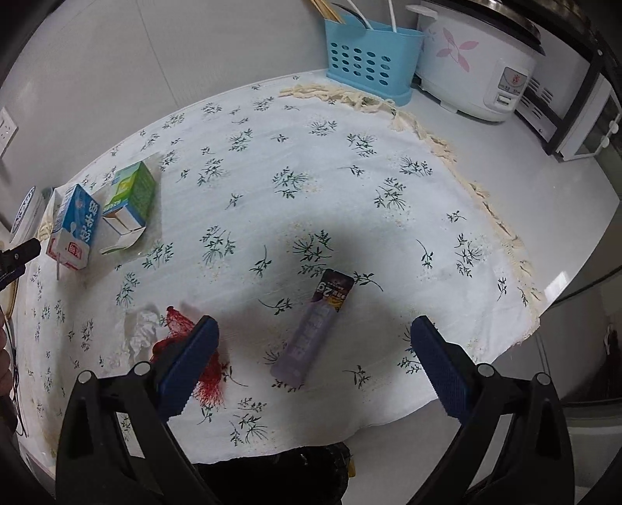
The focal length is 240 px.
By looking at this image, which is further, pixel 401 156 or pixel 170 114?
pixel 170 114

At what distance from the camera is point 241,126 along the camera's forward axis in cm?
31.1

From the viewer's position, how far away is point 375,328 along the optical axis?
7.51 inches

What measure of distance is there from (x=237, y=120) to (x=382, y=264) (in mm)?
306

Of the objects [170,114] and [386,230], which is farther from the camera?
[170,114]

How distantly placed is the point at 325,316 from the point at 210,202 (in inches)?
7.17

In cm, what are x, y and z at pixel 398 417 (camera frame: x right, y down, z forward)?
(7.1, 14.1, 16.3)

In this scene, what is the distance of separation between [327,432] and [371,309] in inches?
4.47

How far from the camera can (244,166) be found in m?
0.275

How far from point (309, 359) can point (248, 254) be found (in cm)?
11.3

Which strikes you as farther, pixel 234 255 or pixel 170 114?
pixel 170 114

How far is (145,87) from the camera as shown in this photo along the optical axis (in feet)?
0.927

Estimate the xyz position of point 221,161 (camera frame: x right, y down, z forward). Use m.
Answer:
(-0.126, -0.122, 0.282)

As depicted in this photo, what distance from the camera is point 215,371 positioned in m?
0.159

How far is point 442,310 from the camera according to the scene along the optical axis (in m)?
0.193

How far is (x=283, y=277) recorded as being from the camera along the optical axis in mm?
214

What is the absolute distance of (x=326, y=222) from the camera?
23.5cm
